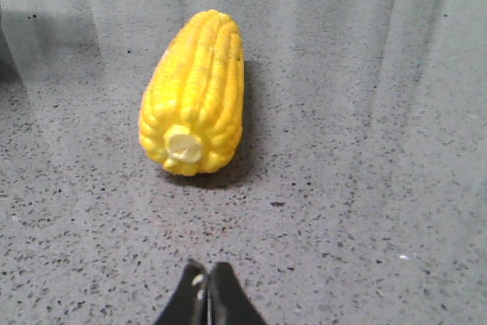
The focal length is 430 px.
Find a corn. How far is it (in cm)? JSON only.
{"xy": [190, 122], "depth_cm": 19.2}
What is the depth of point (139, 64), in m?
0.342
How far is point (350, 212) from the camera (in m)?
0.199
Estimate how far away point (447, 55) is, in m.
0.337
